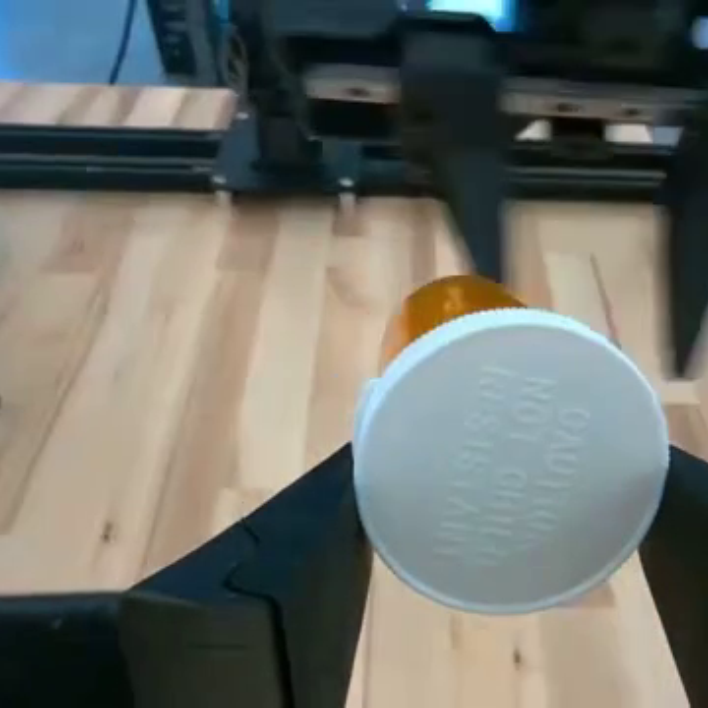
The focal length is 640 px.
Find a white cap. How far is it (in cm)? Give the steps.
Pixel: (514, 433)
Endpoints: (354, 461), (667, 461)
Size in pixels = 667 - 354 = 313 px
Actual size ≈ 4.5 cm
Distance from the camera = focal length · actual size / size in pixels = 640 · 4.5 / 313 = 9.2 cm
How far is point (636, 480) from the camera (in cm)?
9.1
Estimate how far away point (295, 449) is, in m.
0.397
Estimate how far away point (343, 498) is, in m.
0.084
